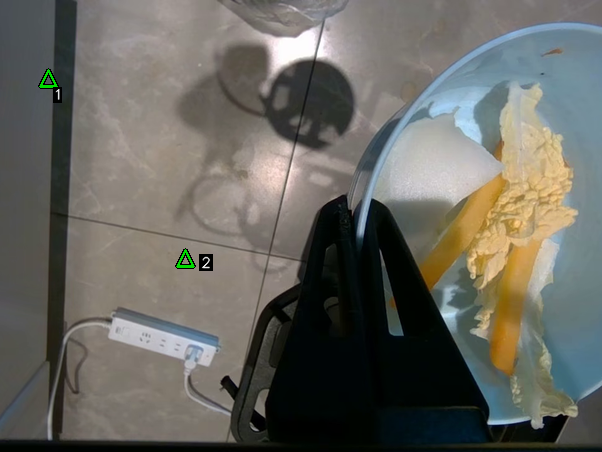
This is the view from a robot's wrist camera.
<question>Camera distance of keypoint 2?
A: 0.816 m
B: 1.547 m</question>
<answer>A</answer>
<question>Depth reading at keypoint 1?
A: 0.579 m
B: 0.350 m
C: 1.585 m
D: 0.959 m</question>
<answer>A</answer>
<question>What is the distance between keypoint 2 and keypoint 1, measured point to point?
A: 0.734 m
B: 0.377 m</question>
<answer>B</answer>
